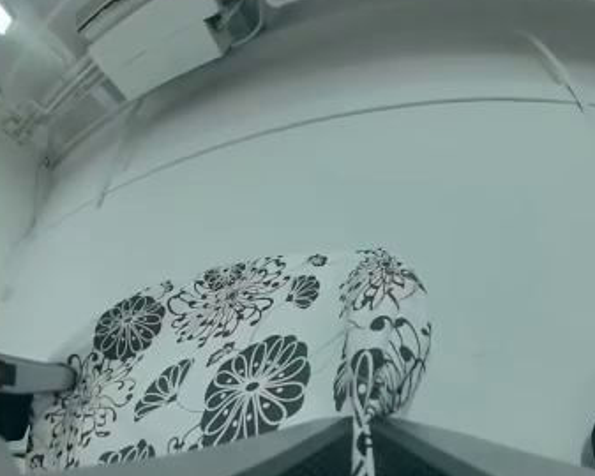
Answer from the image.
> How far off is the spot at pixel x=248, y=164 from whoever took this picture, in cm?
about 41 cm
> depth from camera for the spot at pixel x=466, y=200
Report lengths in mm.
about 246 mm
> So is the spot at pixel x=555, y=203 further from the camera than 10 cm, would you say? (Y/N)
Y
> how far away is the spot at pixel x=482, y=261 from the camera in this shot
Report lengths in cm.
about 21 cm
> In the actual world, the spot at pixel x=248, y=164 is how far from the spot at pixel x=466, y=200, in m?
about 0.31 m
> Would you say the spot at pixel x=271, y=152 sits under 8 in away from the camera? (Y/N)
N
